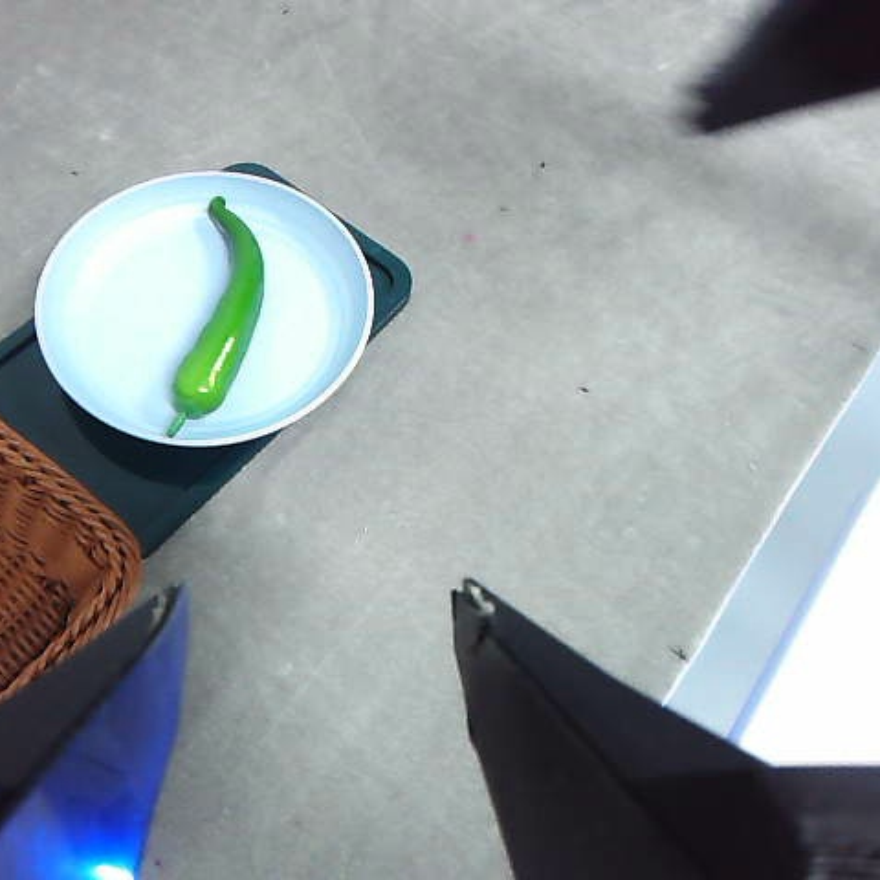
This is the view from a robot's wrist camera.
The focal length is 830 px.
<question>Is the gripper going to be short of the blue plate seen at (118, 340) even after moving 90 centimetres in the direction it points? (yes/no)</question>
<answer>No</answer>
<question>Would the gripper have to move left or right to meet the blue plate seen at (118, 340)?</question>
<answer>Left</answer>
